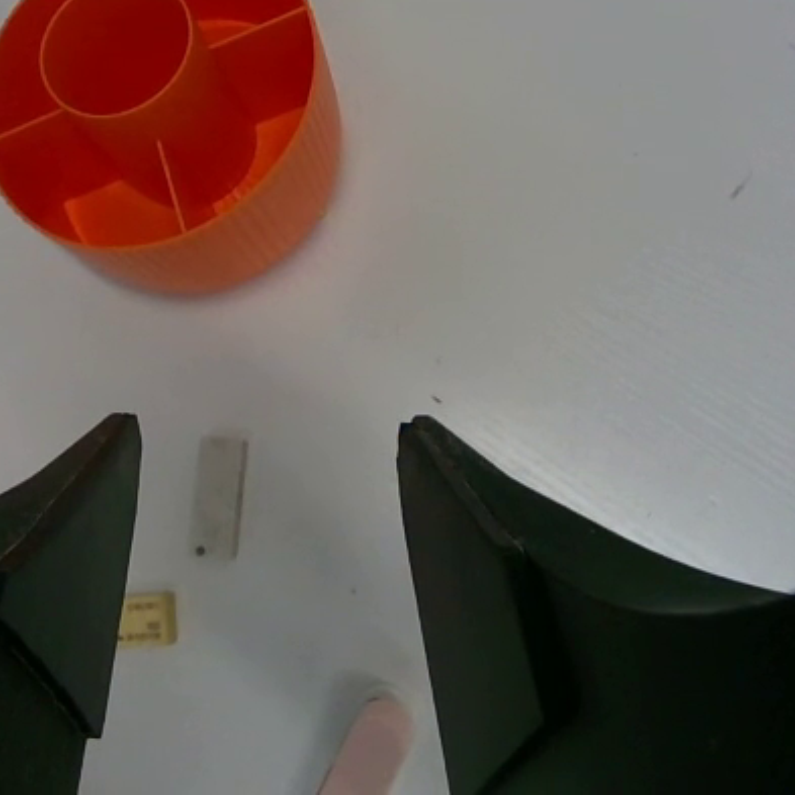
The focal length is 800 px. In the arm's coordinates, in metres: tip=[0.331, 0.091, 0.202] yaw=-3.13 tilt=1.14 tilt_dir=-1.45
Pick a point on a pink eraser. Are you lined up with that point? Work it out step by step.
Pink eraser: at (369, 763)
Going straight down, the gripper lands at: (386, 496)
Error right in the image ≈ -0.006 m
Error up in the image ≈ -0.099 m
Image right, in the arm's axes = (cos(yaw), sin(yaw)) = (cos(-3.13), sin(-3.13)) = (-1.000, -0.012)
Image up, in the arm's axes = (-sin(yaw), cos(yaw)) = (0.012, -1.000)
Move = error right × image right + error up × image up = -0.006 × (-1.000, -0.012) + (-0.099) × (0.012, -1.000) = (0.005, 0.099) m
Target = tip + move = (0.331, 0.091) + (0.005, 0.099) = (0.336, 0.190) m
Distance to move = √(0.005² + 0.099²) = 0.099 m
Lined up (within 0.02 m)? 0.099 ≥ 0.02, so no
